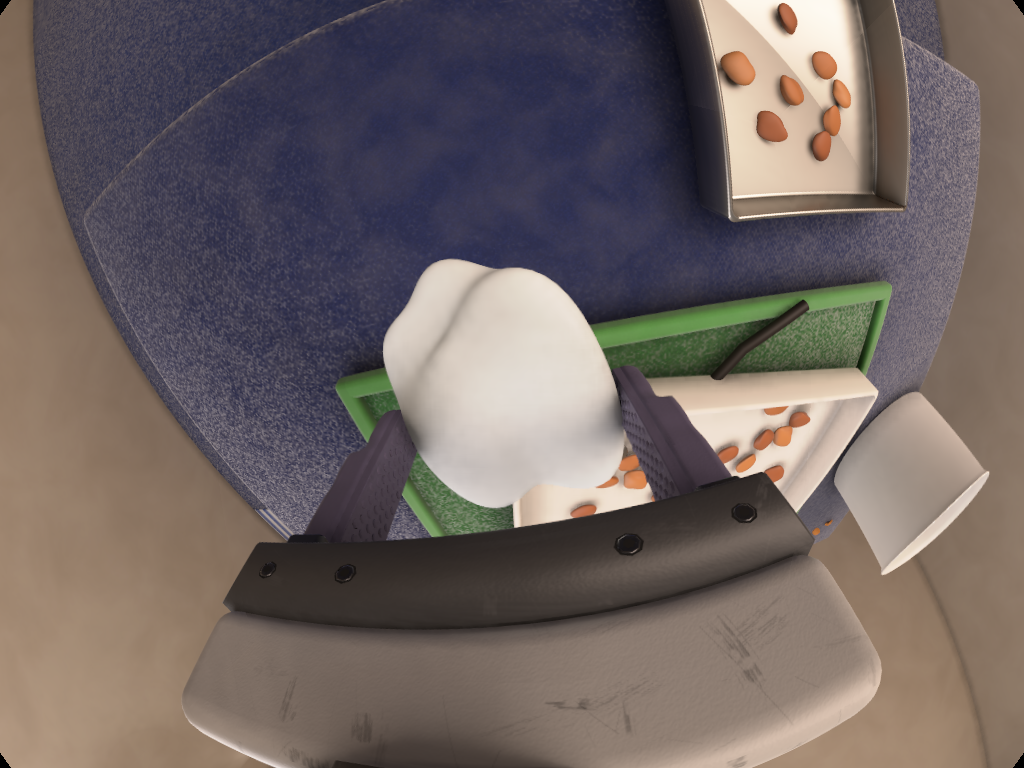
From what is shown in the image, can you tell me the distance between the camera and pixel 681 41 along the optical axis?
0.175m

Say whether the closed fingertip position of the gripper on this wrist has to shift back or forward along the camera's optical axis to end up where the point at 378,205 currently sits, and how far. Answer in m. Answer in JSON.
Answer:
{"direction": "forward", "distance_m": 0.110}

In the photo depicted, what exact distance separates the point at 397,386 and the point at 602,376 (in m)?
0.073

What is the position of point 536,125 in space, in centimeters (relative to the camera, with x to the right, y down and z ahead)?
(1.8, -18.7, 23.1)

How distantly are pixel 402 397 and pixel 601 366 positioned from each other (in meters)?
0.072

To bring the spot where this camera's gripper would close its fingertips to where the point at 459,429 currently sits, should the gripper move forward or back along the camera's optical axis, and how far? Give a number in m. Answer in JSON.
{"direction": "back", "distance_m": 0.020}

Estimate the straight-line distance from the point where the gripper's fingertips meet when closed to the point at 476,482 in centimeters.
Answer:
3.4

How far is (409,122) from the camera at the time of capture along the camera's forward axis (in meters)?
0.225

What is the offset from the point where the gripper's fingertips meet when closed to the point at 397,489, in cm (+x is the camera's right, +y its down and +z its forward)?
(-4.0, 2.7, -2.3)

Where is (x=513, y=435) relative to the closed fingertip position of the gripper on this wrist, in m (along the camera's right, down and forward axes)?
(0.001, 0.008, -0.016)

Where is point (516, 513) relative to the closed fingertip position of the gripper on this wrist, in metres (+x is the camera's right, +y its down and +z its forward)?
(0.005, 0.123, 0.225)

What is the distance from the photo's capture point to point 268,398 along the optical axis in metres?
0.371

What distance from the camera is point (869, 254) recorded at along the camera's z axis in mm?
279

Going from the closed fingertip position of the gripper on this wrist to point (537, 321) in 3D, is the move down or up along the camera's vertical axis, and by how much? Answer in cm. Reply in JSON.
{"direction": "up", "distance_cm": 2.8}

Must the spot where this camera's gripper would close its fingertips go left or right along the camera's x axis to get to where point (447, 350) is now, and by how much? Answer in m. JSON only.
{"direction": "left", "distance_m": 0.019}

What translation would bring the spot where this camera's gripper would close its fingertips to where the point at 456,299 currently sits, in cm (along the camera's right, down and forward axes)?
(-1.5, -3.5, -4.3)

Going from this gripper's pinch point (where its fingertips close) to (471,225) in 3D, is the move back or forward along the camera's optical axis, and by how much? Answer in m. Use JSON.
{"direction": "forward", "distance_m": 0.125}

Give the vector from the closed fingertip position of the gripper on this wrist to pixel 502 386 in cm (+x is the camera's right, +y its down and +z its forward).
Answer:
(-0.2, -1.0, -3.2)

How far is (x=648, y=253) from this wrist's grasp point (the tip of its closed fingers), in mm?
219

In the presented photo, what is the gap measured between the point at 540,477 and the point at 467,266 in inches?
3.73
